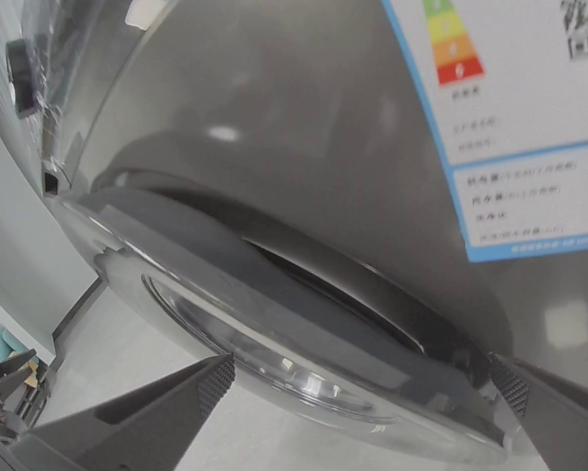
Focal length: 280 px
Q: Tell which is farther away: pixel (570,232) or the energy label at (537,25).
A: The farther one is pixel (570,232).
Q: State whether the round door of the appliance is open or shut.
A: Open
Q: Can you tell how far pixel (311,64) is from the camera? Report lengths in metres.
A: 0.063m from the camera.
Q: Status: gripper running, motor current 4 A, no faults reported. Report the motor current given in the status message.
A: The motor current is 4 A.
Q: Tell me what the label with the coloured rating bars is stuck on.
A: The label is on the grey front of the appliance.
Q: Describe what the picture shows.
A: A close, tilted view shows a grey front-loading washing machine with its round door open, an energy label on its front, and two dark textured gripper fingers at the bottom of the frame.
